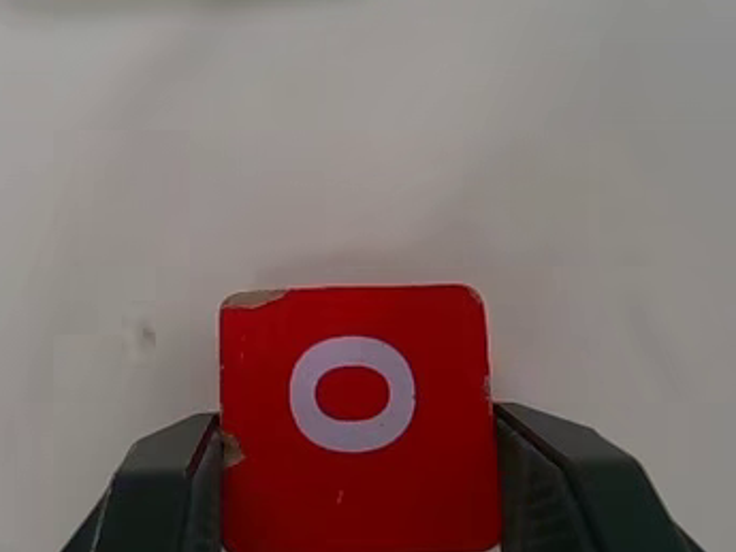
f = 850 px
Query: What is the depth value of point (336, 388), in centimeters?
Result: I'd estimate 9.5cm.
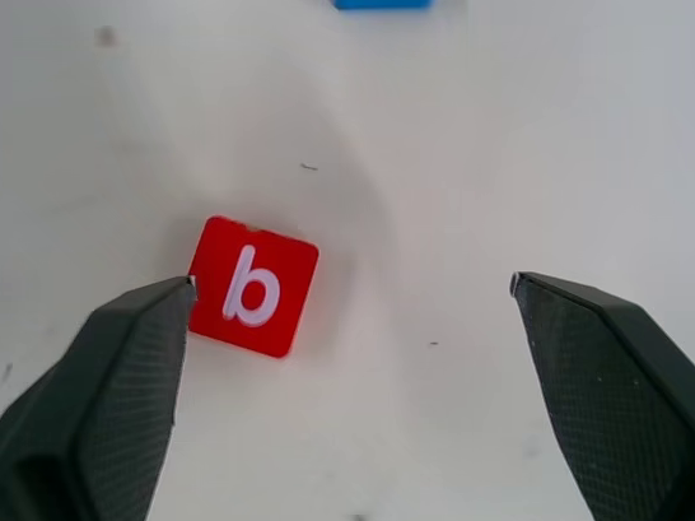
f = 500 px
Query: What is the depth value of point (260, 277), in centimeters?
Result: I'd estimate 13.6cm.
